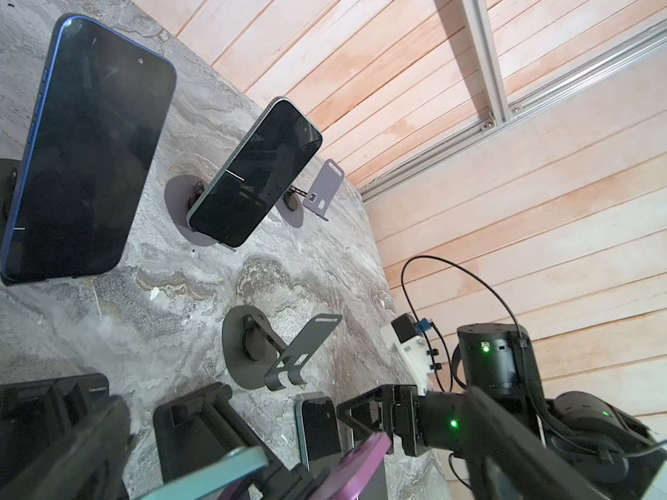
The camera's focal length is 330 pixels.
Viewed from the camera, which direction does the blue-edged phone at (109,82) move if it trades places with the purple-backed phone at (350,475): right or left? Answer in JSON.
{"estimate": "right"}

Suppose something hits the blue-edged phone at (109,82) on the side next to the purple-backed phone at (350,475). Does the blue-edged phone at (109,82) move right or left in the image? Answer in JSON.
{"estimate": "left"}

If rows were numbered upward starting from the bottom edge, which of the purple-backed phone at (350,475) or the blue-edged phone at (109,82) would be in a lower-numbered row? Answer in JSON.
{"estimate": "the purple-backed phone"}

